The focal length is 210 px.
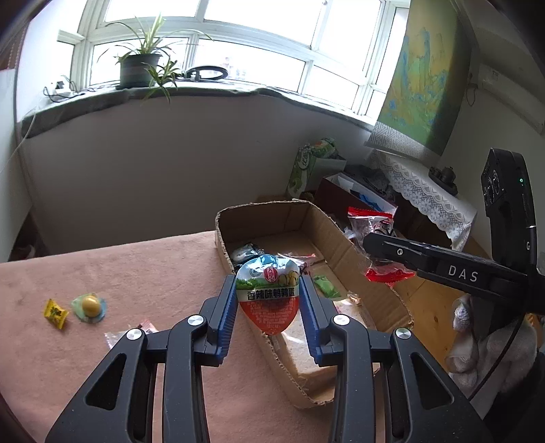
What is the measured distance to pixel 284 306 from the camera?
0.113 m

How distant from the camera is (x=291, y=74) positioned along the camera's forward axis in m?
1.300

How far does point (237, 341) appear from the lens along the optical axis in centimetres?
20.9

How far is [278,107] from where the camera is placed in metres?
0.670

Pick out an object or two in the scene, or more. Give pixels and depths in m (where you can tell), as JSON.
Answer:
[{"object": "quail egg packet", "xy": [268, 295], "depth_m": 0.113}, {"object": "pink cloth", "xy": [102, 273], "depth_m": 0.218}, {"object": "cardboard box", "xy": [347, 254], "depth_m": 0.290}, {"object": "small pink packet", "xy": [146, 327], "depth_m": 0.187}, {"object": "yellow candy", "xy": [55, 312]}]

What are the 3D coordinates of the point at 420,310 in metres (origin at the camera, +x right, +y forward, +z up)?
(0.575, 0.595, -0.320)

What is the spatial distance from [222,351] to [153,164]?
680 millimetres

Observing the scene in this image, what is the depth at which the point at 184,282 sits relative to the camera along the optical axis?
251mm

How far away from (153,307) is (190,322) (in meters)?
0.181

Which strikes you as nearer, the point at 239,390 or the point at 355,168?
the point at 239,390

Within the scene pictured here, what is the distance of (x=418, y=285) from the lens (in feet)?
2.302

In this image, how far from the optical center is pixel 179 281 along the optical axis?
24.9 cm

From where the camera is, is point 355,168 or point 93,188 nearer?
point 93,188

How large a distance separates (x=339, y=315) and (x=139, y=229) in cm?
82.9

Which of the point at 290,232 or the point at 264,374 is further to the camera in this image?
the point at 290,232

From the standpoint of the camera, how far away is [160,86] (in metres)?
0.386

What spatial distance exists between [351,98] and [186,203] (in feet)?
6.017

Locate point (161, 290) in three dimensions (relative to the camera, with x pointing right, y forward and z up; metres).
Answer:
(-0.134, 0.231, -0.081)
